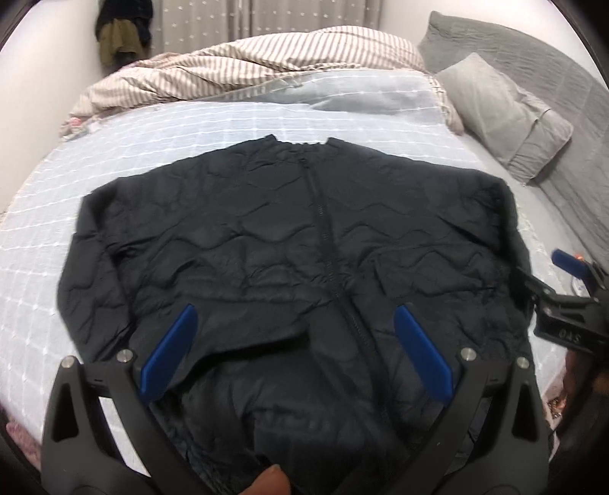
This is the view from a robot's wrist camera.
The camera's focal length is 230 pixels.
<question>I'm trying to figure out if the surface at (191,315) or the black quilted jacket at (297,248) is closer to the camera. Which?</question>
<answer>The surface at (191,315).</answer>
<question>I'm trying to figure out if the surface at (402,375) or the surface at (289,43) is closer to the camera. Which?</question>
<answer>The surface at (402,375).</answer>
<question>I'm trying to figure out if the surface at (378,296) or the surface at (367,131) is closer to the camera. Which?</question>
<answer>The surface at (378,296).</answer>
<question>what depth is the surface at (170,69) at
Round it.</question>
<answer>0.56 m.</answer>
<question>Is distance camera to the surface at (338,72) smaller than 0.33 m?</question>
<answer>No.</answer>
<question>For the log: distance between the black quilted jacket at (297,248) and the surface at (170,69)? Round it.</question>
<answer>0.81 m.</answer>
